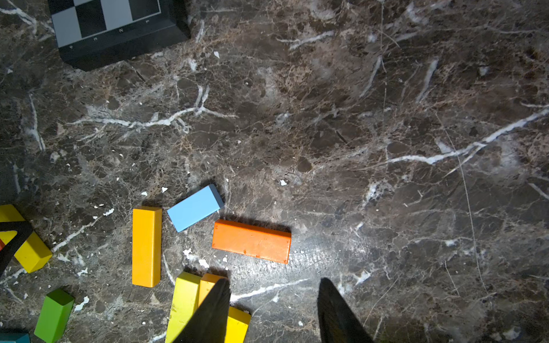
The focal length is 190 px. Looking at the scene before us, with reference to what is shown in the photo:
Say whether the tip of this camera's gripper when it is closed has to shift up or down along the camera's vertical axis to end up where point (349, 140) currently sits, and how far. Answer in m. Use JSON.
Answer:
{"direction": "up", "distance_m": 0.086}

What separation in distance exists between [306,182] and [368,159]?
0.07 m

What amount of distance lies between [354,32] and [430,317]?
0.973 feet

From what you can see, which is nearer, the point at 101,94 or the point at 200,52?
the point at 200,52

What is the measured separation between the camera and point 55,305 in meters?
0.26

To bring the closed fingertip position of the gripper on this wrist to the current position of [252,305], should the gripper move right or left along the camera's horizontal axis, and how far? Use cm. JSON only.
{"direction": "left", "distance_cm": 2.5}

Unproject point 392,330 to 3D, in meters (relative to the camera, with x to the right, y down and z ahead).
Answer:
(0.136, 0.163, 0.216)

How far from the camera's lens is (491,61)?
18.5 centimetres

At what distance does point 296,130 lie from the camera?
0.706 feet

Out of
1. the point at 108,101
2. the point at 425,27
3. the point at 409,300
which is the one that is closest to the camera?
the point at 425,27

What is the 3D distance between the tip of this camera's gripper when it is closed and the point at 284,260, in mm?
125

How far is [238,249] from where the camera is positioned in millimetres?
220

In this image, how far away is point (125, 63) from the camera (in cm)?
23.6

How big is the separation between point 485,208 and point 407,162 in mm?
88

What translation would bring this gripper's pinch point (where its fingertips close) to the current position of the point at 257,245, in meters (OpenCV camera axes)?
(-0.017, 0.023, 0.121)

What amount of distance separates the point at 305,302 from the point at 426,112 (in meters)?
0.23

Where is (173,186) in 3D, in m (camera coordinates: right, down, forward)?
(-0.123, 0.013, 0.240)

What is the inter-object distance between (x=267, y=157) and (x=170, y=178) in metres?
0.12

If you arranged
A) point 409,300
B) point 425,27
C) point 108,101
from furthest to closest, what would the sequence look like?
point 108,101 > point 409,300 > point 425,27

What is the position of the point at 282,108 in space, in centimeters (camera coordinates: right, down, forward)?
(1.2, -6.9, 21.5)

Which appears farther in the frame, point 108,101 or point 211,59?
point 108,101

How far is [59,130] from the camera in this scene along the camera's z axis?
0.26 meters

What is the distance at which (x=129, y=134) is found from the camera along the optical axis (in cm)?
24.2

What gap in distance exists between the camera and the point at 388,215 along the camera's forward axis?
0.21m

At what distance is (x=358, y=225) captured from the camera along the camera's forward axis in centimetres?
21.3

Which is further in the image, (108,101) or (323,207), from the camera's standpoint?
(108,101)

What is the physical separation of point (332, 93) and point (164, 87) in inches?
7.75
